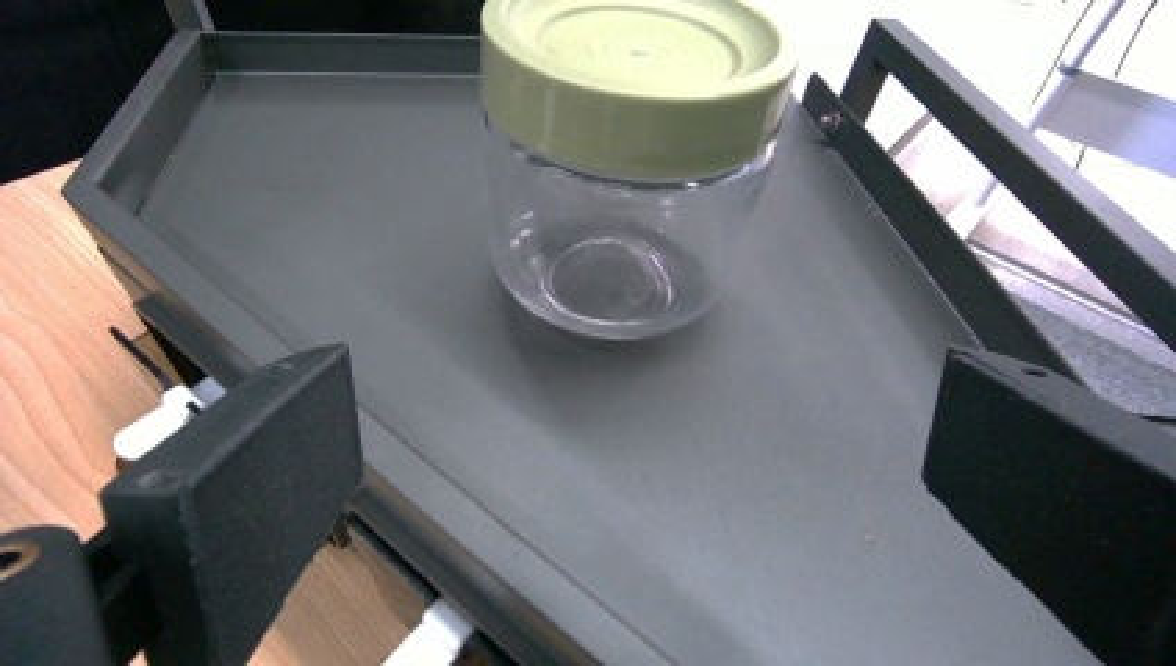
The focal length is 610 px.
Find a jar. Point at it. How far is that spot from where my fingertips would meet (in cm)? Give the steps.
Where the fingertips would meet: at (634, 367), depth ≈ 11.2 cm
Jar: at (630, 167), depth ≈ 13.4 cm
Ahead = object depth − fingertip depth = 13.4 − 11.2 = 2.2 cm
Right of the fingertips ≈ 0.1 cm
Down from the fingertips ≈ -4.3 cm
Straight-line distance = √(ahead² + right² + down²) = √(2.2² + 0.1² + (-4.3)²) = 4.8 cm
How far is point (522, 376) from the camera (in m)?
0.180
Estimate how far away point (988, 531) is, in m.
0.082
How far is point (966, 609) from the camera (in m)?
0.146
